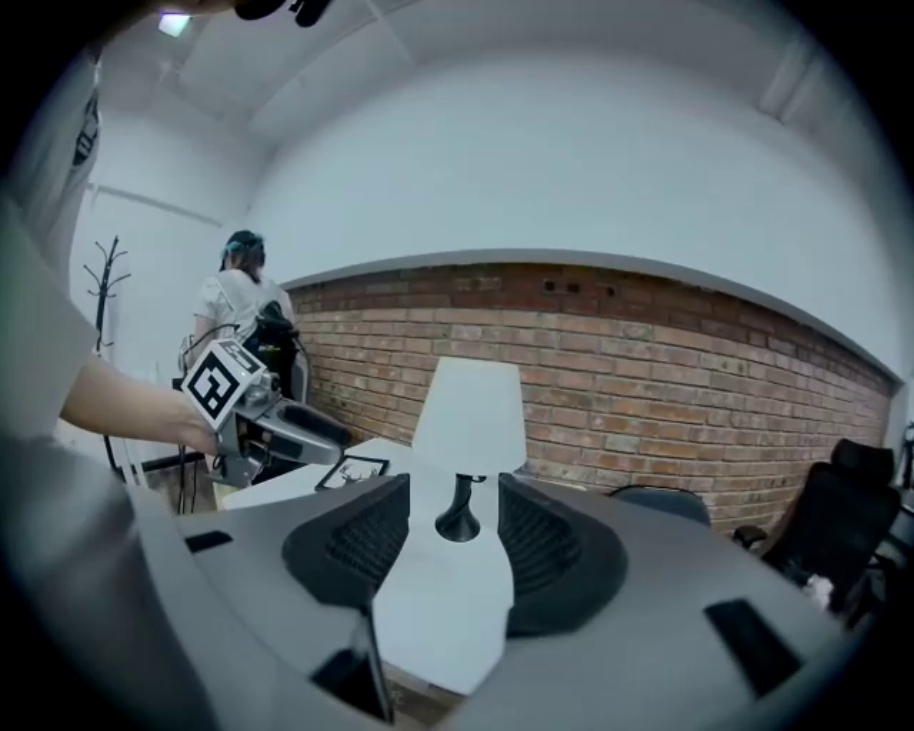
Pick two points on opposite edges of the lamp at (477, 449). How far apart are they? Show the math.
Physical size ≈ 18.8 cm
Edges: (413, 449), (524, 449)
Size in the image = 524 - 413 = 111 px
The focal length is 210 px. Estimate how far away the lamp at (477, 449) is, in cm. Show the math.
Depth = focal length · physical size / size in the image = 210 · 18.8 / 111 = 35.6 cm
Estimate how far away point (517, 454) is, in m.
0.335
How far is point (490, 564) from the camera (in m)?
0.311
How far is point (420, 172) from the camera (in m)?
0.623
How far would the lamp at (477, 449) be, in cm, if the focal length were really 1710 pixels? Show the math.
Depth = focal length · physical size / size in the image = 1710 · 18.8 / 111 = 289.6 cm
